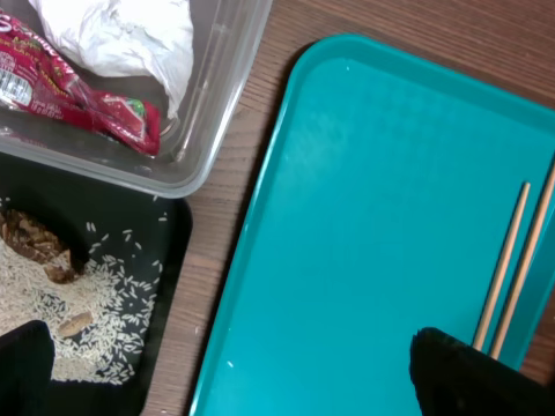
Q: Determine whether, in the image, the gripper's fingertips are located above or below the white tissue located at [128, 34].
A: Below
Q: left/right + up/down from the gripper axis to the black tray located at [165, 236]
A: Left: 0.053 meters, then down: 0.077 meters
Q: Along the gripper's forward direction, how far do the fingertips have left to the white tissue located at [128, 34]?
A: 0.196 meters
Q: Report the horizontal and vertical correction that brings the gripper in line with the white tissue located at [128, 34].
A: Left: 0.067 meters, then up: 0.068 meters
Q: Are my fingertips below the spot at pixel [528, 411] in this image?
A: No
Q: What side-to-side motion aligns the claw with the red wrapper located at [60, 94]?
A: Left: 0.107 meters
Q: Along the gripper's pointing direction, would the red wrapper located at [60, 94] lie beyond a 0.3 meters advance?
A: No
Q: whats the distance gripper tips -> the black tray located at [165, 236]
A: 0.207 meters
